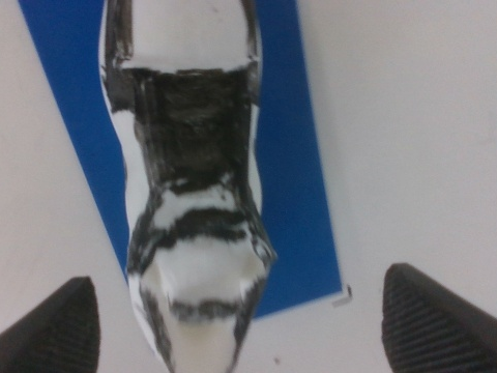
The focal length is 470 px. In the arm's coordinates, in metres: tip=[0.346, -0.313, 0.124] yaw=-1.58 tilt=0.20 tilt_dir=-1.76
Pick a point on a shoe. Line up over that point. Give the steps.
Shoe: at (192, 197)
Where the gripper would land: (232, 255)
Offset right in the picture ≈ -0.009 m
Offset up in the picture ≈ 0.014 m
Picture right, in the arm's axes = (cos(yaw), sin(yaw)) = (cos(-1.58), sin(-1.58)) = (-0.009, -1.000)
Picture up, in the arm's axes = (-sin(yaw), cos(yaw)) = (1.000, -0.009)
Move = offset right × picture right + offset up × picture up = -0.009 × (-0.009, -1.000) + 0.014 × (1.000, -0.009) = (0.014, 0.009) m
Target = tip + move = (0.346, -0.313) + (0.014, 0.009) = (0.360, -0.304) m
Length of the move = √(0.014² + 0.009²) = 0.017 m
Lined up to begin with (within 0.02 m)? 0.017 < 0.02, so yes
